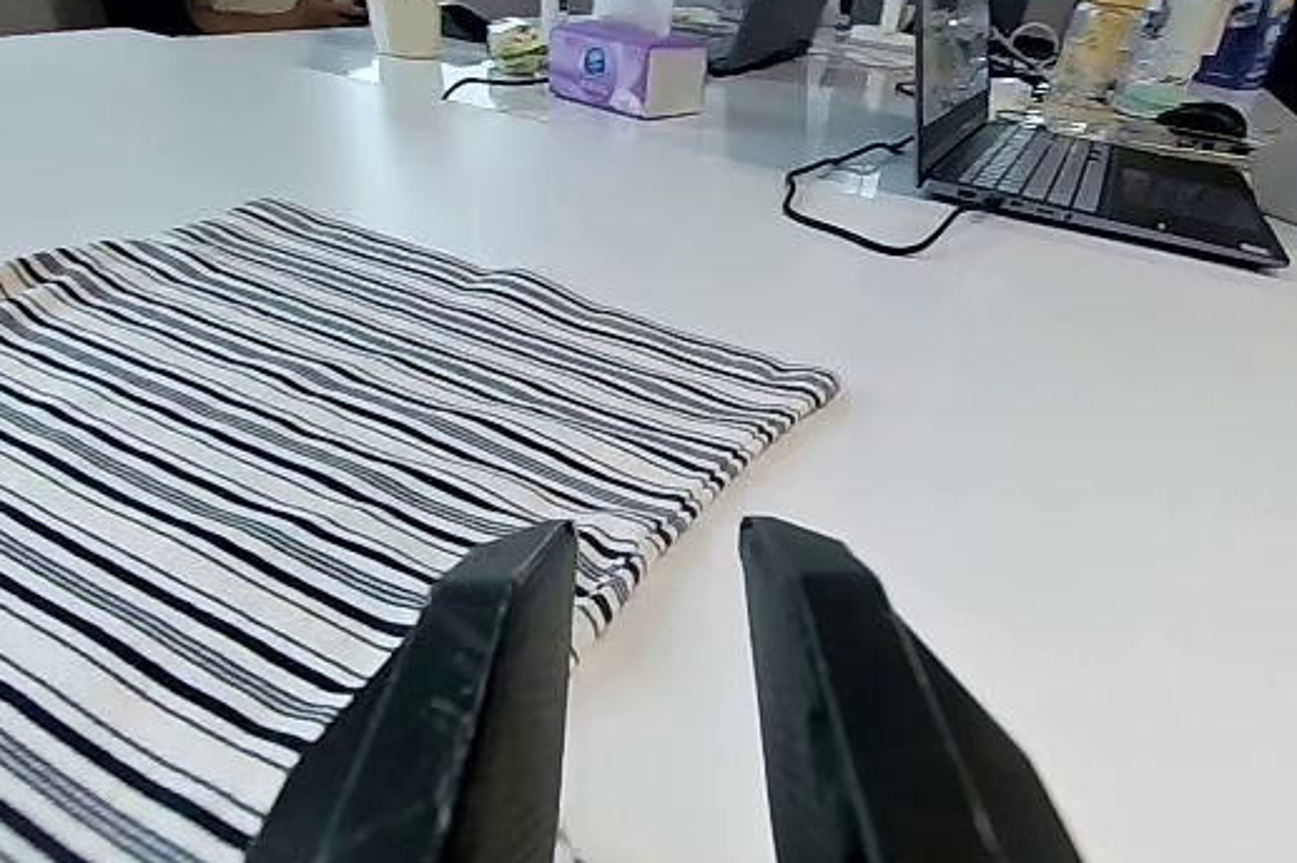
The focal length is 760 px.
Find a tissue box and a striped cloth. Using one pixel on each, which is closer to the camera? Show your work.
Tissue box: pixel (608, 63), depth ≈ 70.1 cm
Striped cloth: pixel (184, 465), depth ≈ 23.7 cm
Compare the depths: 23.7 < 70.1
Answer: striped cloth
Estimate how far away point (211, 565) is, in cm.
20.5
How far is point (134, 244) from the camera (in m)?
0.37
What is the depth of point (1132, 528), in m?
0.27
